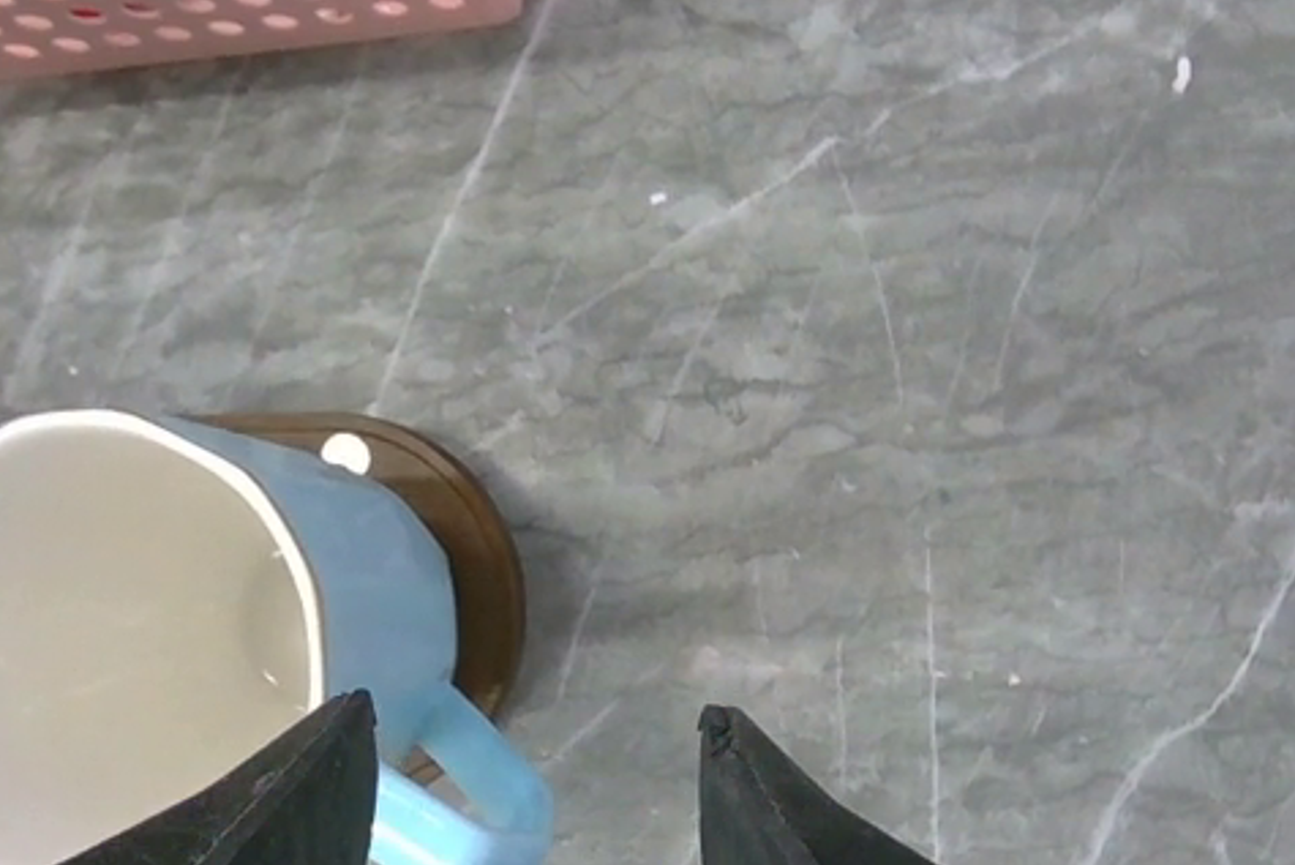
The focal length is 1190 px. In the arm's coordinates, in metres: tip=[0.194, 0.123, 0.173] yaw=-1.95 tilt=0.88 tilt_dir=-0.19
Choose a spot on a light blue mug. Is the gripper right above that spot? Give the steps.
Light blue mug: at (148, 579)
Spot straight below the gripper: (693, 639)
Gap right in the image ≈ -0.104 m
Gap up in the image ≈ 0.017 m
Image right, in the arm's axes = (cos(yaw), sin(yaw)) = (cos(-1.95), sin(-1.95)) = (-0.370, -0.929)
Image up, in the arm's axes = (-sin(yaw), cos(yaw)) = (0.929, -0.370)
Move = gap right × image right + gap up × image up = -0.104 × (-0.370, -0.929) + 0.017 × (0.929, -0.370) = (0.054, 0.090) m
Goal = tip + move = (0.194, 0.123) + (0.054, 0.090) = (0.248, 0.213) m
Length of the move = √(0.054² + 0.090²) = 0.105 m
Lined up (within 0.02 m)? 0.105 ≥ 0.02, so no
